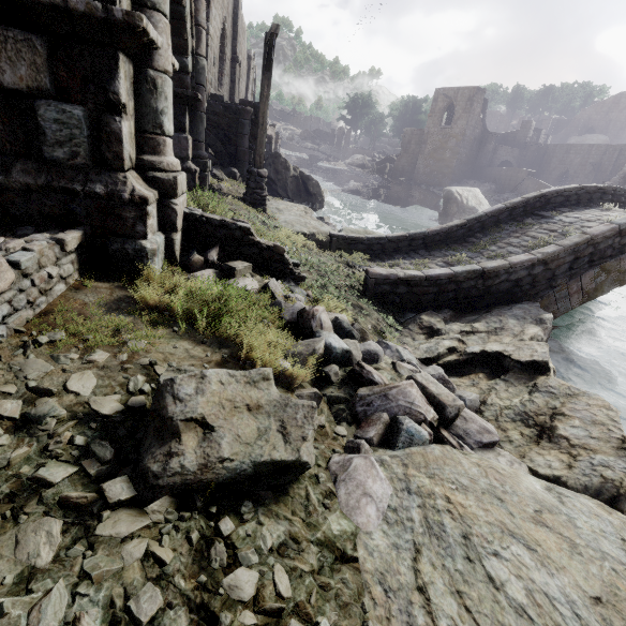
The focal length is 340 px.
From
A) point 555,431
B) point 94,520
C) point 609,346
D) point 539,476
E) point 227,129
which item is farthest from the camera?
point 227,129

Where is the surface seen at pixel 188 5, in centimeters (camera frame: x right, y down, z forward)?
(-273, -675, 736)

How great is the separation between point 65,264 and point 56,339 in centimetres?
110

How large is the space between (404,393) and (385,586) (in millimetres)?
1859

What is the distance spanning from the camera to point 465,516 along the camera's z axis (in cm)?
271

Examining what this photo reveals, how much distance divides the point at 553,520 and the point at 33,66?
21.1 ft

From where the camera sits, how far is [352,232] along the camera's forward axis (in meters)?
13.1

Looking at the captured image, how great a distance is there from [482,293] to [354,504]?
23.4 ft

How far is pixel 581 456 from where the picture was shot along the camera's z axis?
12.9ft

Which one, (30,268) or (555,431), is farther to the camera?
(555,431)

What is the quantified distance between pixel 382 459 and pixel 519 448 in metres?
2.34

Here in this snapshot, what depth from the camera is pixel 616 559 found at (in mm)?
2572

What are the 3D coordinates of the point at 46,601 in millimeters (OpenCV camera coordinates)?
(-1176, 1274, 1592)

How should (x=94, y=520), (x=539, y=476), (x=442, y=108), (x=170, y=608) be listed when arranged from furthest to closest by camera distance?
(x=442, y=108) > (x=539, y=476) > (x=94, y=520) > (x=170, y=608)

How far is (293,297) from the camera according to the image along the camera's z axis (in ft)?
18.2

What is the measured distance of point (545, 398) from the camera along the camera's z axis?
4990 millimetres

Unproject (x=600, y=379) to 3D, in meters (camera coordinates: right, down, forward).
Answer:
(7.07, 1.63, 8.32)

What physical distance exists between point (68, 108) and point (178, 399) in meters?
3.57

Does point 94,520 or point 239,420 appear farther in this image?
point 239,420

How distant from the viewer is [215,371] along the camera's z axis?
8.33 ft

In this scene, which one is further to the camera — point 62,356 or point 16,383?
point 62,356

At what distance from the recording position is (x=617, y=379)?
30.3 ft

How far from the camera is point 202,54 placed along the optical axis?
8.72 meters
